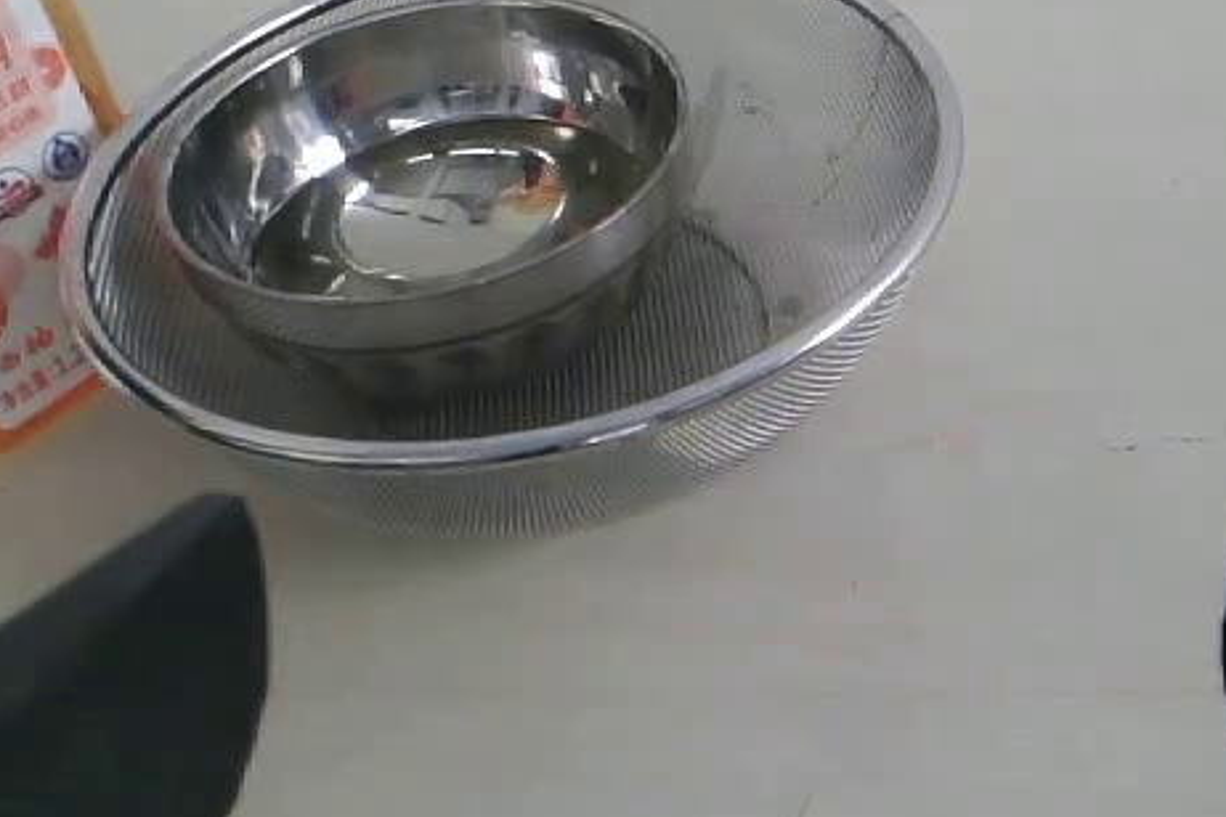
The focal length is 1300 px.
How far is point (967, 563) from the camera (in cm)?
31.2
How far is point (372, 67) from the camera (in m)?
0.397
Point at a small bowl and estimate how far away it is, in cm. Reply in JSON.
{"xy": [423, 202], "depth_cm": 37.1}
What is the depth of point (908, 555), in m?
0.315
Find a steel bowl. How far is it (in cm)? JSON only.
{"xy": [823, 192], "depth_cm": 38.7}
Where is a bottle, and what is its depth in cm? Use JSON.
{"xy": [9, 104], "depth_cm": 33.1}
